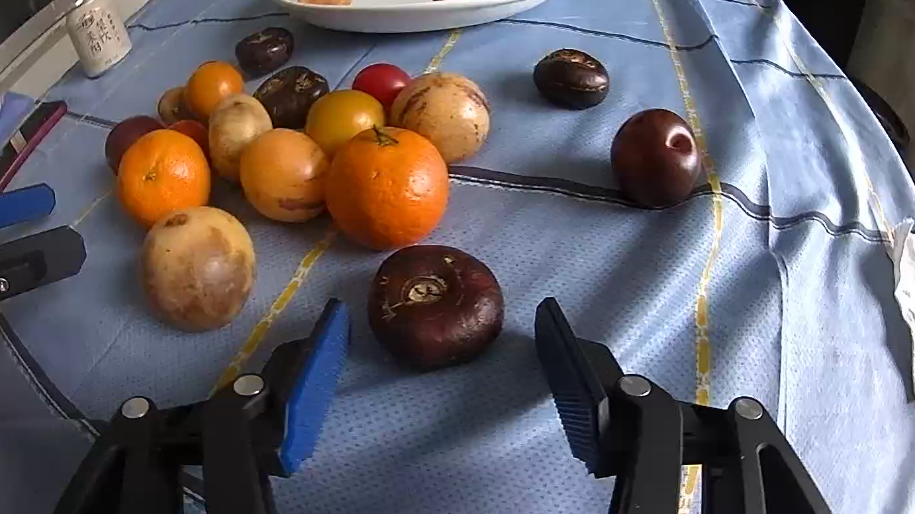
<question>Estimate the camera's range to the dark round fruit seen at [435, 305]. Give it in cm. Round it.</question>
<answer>12 centimetres</answer>
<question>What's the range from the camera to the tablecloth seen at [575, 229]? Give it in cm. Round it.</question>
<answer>16 centimetres</answer>
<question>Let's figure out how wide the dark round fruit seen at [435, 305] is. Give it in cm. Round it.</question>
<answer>4 centimetres</answer>
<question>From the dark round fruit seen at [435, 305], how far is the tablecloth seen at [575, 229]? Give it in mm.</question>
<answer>71 millimetres</answer>
